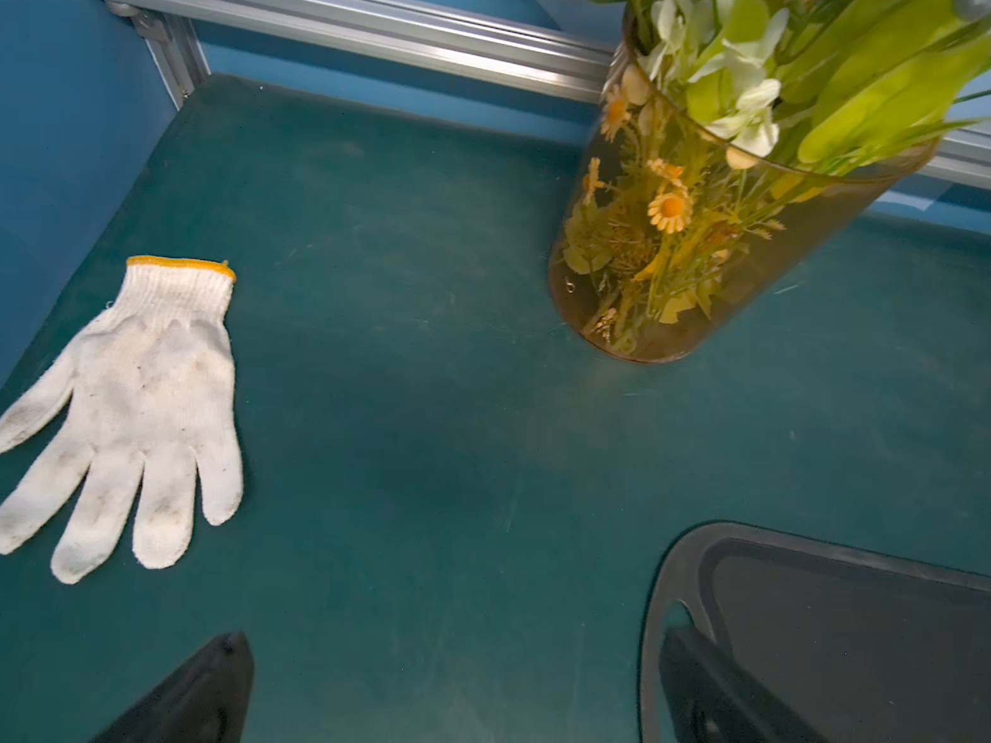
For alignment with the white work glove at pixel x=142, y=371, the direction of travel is left.
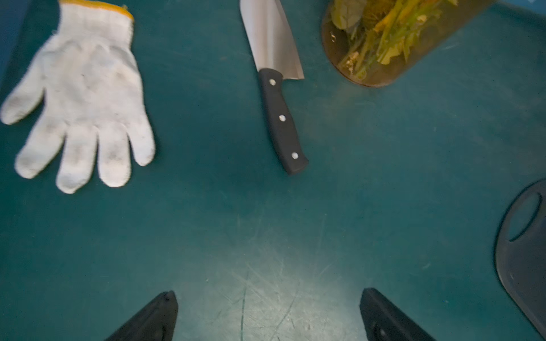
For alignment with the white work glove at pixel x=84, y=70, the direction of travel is left.
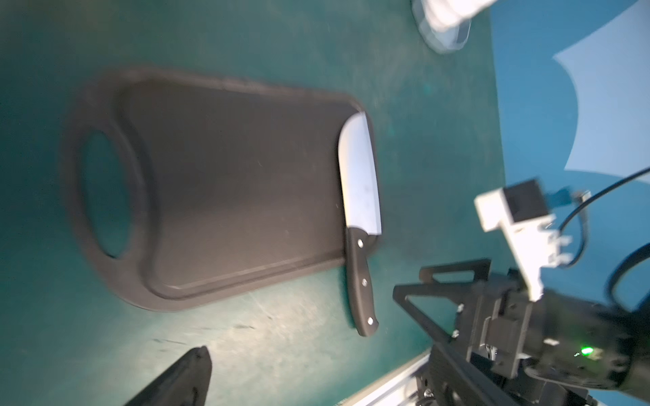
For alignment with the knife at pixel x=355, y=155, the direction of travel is right.
